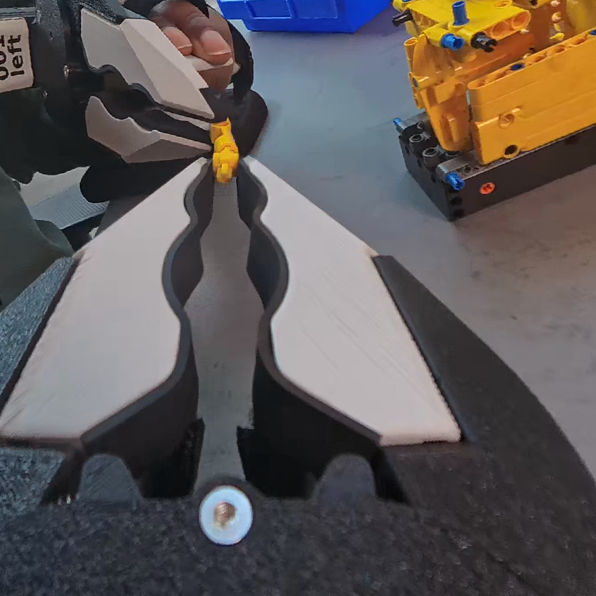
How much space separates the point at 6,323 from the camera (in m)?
0.075

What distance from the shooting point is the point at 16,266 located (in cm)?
27.5

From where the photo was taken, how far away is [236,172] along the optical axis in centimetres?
14.5

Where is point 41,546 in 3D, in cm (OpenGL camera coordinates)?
(-2.7, -2.5, -5.1)

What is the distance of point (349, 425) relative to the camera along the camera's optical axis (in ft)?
0.232

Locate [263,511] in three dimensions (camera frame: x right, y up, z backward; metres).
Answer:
(-0.005, -0.022, -0.057)

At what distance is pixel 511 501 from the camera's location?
0.067m

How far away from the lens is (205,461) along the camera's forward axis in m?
0.215

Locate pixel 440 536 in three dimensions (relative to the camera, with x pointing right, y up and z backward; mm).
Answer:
(14, -24, -58)

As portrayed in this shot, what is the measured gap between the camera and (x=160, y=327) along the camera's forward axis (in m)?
0.079

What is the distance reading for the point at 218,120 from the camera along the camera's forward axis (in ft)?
0.548

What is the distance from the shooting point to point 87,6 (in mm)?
186
